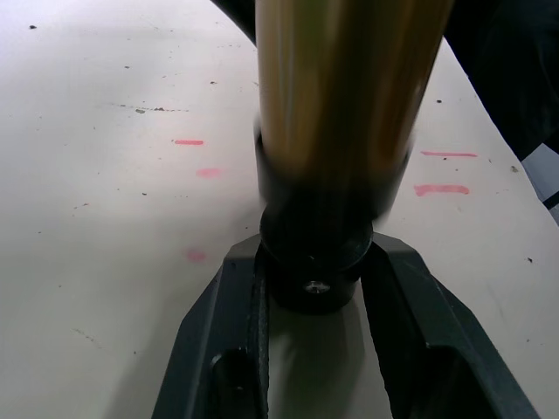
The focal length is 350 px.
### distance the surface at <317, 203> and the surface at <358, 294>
4 cm.

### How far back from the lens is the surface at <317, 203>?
7 cm.

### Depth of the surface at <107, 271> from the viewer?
9 cm.

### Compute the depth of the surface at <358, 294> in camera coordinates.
10 cm.

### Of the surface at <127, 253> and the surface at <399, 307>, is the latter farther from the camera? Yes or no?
No.

